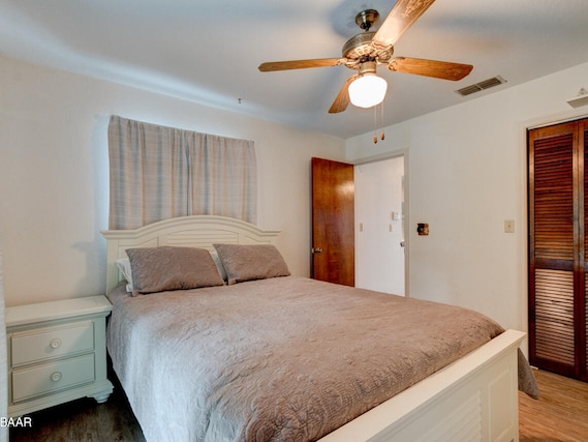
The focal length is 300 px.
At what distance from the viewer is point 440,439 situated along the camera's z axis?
1108 mm

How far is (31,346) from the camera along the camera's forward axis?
1.72 m

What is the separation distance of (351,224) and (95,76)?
3.19 metres

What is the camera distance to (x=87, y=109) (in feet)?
7.56

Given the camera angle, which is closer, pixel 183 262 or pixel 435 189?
pixel 183 262

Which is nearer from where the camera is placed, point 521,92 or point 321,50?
point 321,50

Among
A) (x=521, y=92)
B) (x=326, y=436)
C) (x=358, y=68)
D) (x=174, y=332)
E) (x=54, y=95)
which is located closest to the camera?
(x=326, y=436)

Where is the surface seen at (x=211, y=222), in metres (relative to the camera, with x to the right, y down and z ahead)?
(-0.80, 0.01, 2.83)

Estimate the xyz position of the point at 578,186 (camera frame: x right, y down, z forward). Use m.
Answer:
(2.16, -0.26, 2.39)

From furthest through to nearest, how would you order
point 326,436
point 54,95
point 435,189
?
point 435,189 → point 54,95 → point 326,436

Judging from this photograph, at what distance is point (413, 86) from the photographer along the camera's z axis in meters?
2.61

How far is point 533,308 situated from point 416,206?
135 cm

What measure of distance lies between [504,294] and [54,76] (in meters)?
4.10

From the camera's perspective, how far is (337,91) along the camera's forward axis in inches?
104

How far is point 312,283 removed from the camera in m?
2.39

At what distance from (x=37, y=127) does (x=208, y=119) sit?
1.38m

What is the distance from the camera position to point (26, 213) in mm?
2048

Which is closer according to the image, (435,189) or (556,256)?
(556,256)

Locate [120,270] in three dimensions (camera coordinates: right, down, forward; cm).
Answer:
(-136, 39, 227)

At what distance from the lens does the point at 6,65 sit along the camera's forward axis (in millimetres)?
2004

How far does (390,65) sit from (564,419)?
2378 mm

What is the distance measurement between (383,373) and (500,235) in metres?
2.34

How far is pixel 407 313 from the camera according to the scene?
1595mm
